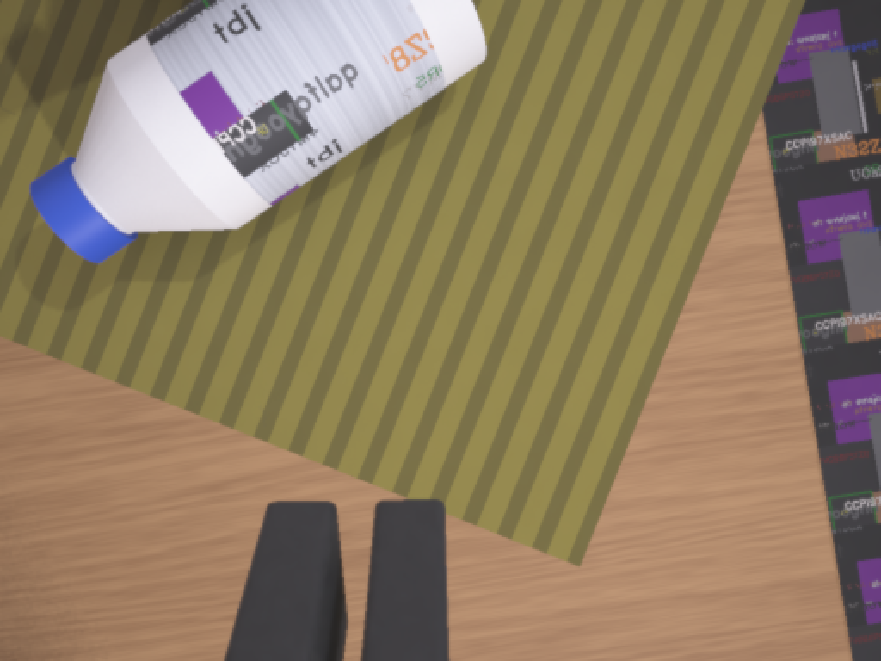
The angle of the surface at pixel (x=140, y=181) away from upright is 49°.
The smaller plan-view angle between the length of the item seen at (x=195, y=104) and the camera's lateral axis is 34°.
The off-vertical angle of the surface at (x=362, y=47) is 57°.
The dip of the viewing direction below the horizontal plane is 89°.
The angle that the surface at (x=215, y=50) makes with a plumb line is 83°.
